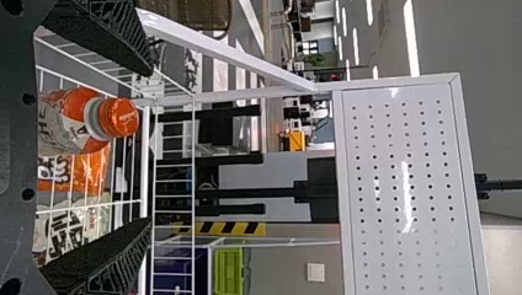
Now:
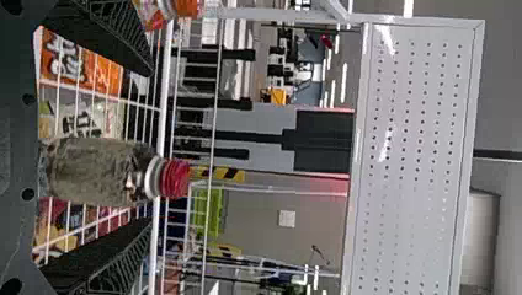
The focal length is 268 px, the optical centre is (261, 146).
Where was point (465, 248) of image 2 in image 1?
out of view
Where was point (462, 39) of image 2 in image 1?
[439, 95]
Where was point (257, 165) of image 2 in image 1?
[275, 218]
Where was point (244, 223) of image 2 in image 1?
[270, 280]
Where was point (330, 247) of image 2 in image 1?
out of view
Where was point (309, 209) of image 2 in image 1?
[338, 260]
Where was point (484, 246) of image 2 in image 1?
out of view
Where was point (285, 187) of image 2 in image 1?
[308, 237]
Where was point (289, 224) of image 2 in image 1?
[319, 278]
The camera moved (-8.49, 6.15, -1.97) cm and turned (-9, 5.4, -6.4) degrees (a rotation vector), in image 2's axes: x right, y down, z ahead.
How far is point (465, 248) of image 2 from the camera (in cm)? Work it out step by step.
Same point in image 1: out of view, so can't triangulate
Depth ≈ 192.8 cm
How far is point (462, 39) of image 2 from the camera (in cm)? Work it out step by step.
Same point in image 1: (439, 95)
Lens distortion: small
With the camera's turn undone = (439, 95) rotated by (9, -5.4, 6.4) degrees = (417, 73)
Parallax in x = 417 - 462 = -45 px
Pixels from centre = 417 - 261 = 156 px
Depth = (focal length · move right - pixels from centre · move ahead) / parallax = (268 · (-8.49) - 156 · (-1.97)) / (-45) = (-2275.32 - (-307.32)) / (-45) = -1968 / (-45) = 43.7 cm
